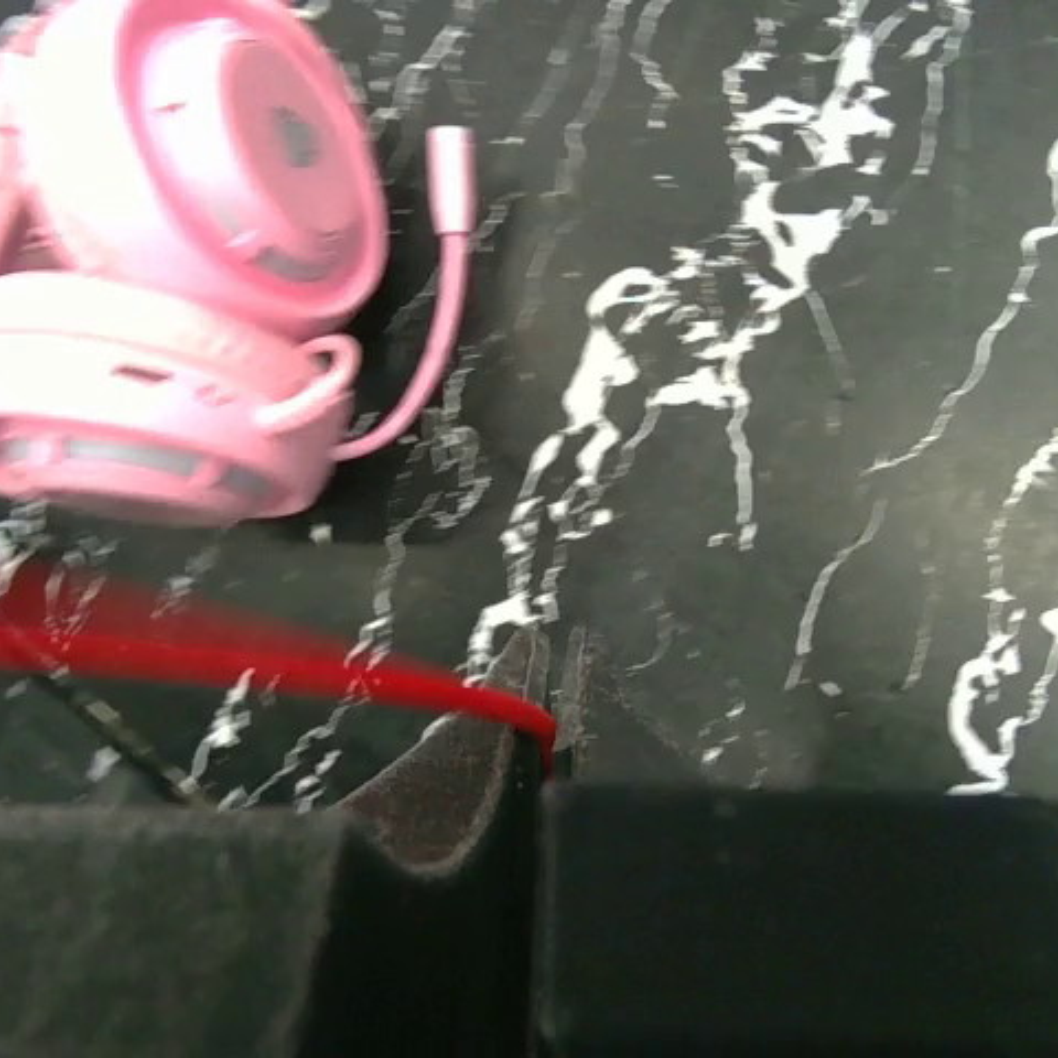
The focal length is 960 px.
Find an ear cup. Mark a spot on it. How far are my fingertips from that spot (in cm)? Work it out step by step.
Where the fingertips would meet: pixel (559, 652), depth ≈ 14.9 cm
Ear cup: pixel (201, 181), depth ≈ 23.5 cm
Forward = object depth - fingertip depth = 23.5 - 14.9 = 8.6 cm
Right of the fingertips ≈ -9.3 cm
Down from the fingertips ≈ -10.6 cm
Total distance = √(forward² + right² + down²) = √(8.6² + (-9.3)² + (-10.6)²) = 16.5 cm
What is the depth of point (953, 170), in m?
0.25
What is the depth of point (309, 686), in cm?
30.6
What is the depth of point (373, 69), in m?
0.33
